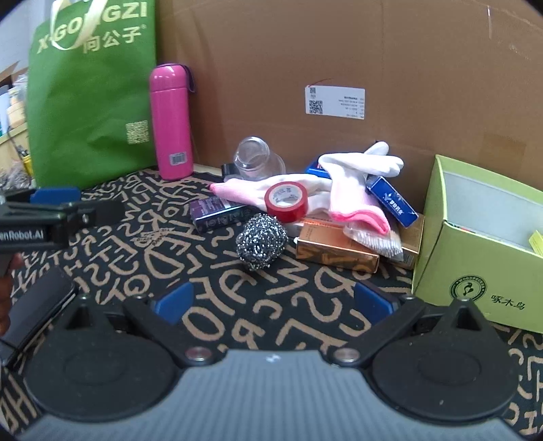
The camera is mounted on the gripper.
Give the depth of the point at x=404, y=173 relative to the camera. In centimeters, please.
30.5 cm from the camera.

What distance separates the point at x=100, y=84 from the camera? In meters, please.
Somewhere near 0.279 m.

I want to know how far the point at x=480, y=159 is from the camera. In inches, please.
It's 9.5 in away.

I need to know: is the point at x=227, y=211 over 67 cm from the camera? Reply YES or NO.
NO

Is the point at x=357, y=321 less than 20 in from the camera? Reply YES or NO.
YES

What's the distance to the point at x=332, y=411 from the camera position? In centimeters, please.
The camera is 4.1 cm from the point at x=332, y=411.

